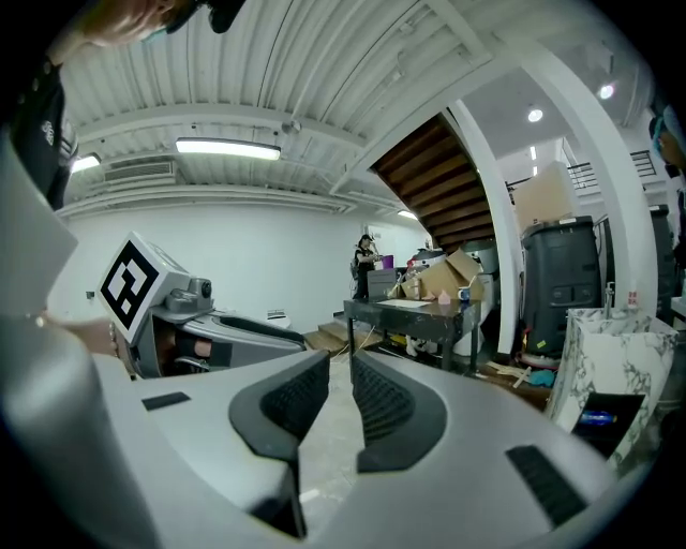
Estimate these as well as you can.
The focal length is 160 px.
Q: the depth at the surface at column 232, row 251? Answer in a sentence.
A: It's about 2.55 meters away.
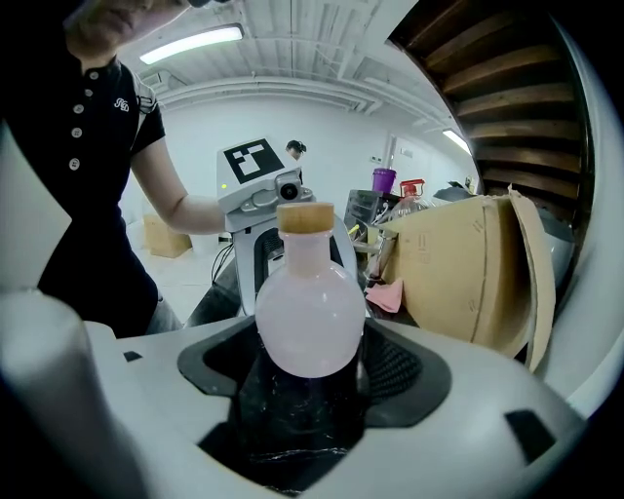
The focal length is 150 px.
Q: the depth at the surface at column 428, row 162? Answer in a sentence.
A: It's about 2.36 meters away.
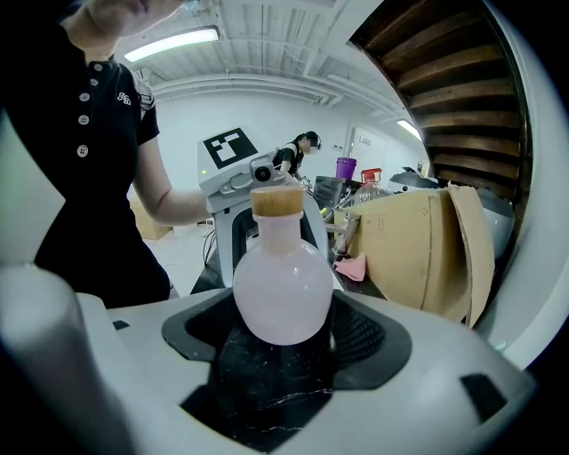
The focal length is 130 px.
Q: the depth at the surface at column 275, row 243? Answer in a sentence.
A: It's about 0.07 meters away.
